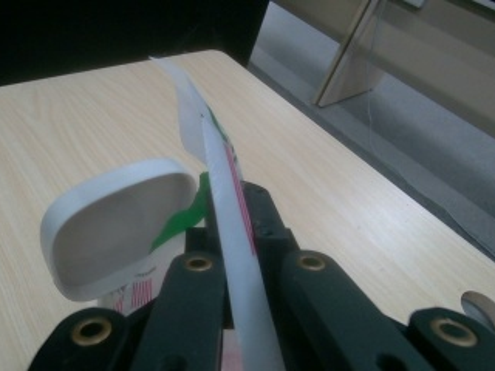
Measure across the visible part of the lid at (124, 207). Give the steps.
Physical size ≈ 7.0 cm
Edge pixels: (54, 278), (171, 161)
Size in pixels = sqrt((171 - 54)^2 + (278 - 161)^2) = 165 px
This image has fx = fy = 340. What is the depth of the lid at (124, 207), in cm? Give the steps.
Distance = focal length * physical size / size in pixels = 340 * 7.0 / 165 = 14.4 cm
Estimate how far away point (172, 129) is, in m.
0.441
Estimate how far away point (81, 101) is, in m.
0.444
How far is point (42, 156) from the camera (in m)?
0.369
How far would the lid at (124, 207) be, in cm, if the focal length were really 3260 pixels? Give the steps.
Distance = focal length * physical size / size in pixels = 3260 * 7.0 / 165 = 138.3 cm
